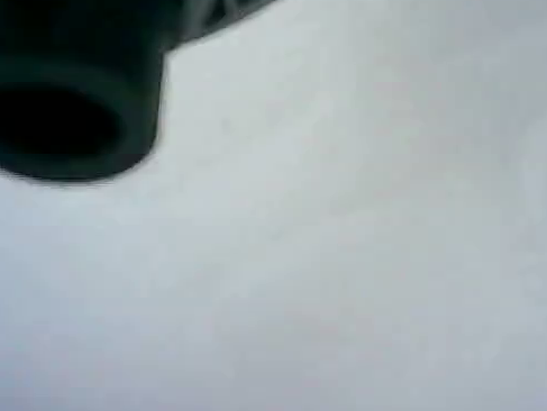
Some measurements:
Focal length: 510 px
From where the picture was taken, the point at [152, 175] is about 20.8 centimeters away.
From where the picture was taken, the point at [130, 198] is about 21.2 centimeters away.
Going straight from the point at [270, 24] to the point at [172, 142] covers 5.9 centimeters.
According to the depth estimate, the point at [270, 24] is 18.6 centimeters from the camera.
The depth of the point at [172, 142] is 20.3 centimeters.
